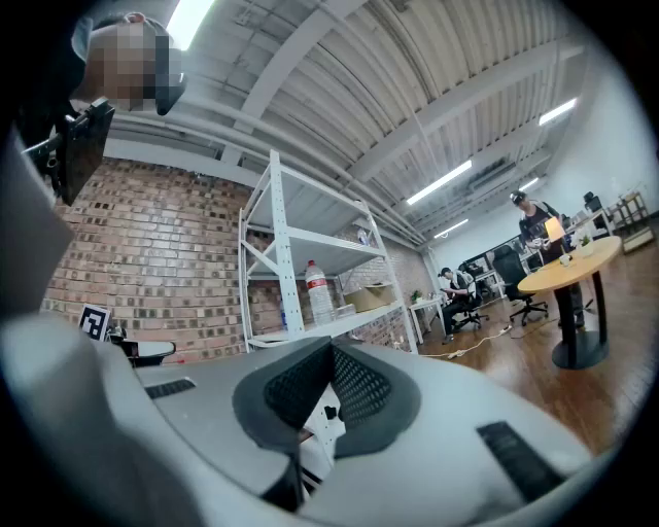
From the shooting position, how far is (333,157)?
2.013 meters

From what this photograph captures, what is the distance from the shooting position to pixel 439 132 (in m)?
1.698

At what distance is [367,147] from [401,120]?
602 millimetres

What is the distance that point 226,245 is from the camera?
1024 millimetres

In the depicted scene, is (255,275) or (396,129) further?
(396,129)

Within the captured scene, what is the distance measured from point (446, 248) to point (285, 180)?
5.779 m

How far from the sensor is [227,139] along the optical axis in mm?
1044

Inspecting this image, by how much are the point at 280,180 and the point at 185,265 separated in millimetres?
795

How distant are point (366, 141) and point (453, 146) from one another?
68.54 inches

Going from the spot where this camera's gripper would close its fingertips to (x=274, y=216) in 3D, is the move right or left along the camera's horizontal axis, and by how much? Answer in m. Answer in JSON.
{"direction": "left", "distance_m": 0.232}

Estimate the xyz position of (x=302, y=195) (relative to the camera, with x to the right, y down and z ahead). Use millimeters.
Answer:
(-197, -450, 1034)

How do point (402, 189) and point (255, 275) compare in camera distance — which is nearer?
point (255, 275)

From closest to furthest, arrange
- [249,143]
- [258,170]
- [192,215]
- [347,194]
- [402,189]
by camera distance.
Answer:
[192,215] → [249,143] → [258,170] → [347,194] → [402,189]

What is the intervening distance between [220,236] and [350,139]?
1.931 m

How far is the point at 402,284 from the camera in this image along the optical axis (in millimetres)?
3161

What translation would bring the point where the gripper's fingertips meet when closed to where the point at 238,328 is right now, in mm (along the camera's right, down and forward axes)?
(-581, 394, 757)

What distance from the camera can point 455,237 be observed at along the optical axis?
14.717 feet

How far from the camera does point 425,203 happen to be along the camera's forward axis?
11.296ft

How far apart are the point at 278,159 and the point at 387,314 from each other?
2.304m

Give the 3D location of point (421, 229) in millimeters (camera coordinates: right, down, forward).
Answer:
(2808, -930, 4344)

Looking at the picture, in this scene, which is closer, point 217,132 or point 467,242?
point 217,132

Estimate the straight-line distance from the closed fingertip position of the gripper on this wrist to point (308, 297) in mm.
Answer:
1301

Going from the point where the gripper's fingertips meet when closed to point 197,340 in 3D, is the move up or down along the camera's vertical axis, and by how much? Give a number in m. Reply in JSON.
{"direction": "down", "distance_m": 0.411}

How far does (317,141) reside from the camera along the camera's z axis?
170.3 cm

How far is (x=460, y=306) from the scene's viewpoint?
7.481ft

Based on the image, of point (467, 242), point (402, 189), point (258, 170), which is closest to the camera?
point (258, 170)

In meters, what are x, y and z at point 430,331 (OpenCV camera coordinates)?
(2.288, 1.658, 2.992)
